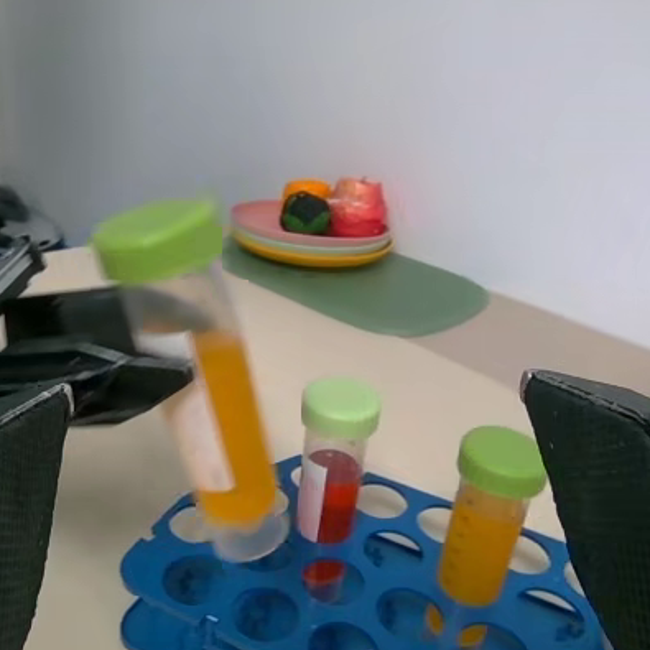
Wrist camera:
1. Looking at the gripper camera image, is the green cap located at (167,239) wider than 2 cm? (Y/N)
Y
2. Toward which side of the image, left or right, must the green cap located at (167,239) move to be horizontally centred?
Right
